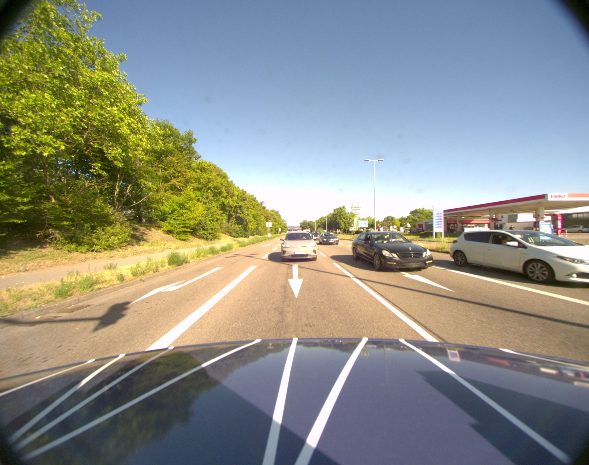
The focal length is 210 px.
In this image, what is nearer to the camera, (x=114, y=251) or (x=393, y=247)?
(x=393, y=247)

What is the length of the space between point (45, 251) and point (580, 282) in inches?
742

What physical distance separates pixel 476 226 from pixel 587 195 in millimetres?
31899

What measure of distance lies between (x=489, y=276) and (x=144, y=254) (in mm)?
17587

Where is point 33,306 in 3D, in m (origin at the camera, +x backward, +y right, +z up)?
(-4.64, -5.89, -1.62)

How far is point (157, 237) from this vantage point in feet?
60.9

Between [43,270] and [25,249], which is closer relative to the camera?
[43,270]

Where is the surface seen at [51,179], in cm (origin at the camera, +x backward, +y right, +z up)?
(-957, -1130, 256)

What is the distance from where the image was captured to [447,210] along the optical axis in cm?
4753

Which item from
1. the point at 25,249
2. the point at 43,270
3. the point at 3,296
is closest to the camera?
the point at 3,296

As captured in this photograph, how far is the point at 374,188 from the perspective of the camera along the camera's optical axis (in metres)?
25.5

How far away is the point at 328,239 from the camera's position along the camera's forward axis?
2373cm

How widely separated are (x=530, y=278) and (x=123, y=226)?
64.3 ft

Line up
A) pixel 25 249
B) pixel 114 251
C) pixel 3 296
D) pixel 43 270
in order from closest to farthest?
1. pixel 3 296
2. pixel 43 270
3. pixel 25 249
4. pixel 114 251

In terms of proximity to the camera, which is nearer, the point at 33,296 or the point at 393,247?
the point at 33,296

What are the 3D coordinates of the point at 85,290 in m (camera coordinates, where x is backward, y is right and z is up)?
(-5.41, -5.50, -1.45)

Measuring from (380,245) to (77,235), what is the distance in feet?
48.8

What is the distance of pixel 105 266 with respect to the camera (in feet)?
31.8

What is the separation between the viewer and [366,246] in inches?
363

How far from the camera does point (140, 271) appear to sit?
727 centimetres

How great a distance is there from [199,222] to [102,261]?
555 inches

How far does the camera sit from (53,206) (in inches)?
386

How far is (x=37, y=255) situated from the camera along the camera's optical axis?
8.93m
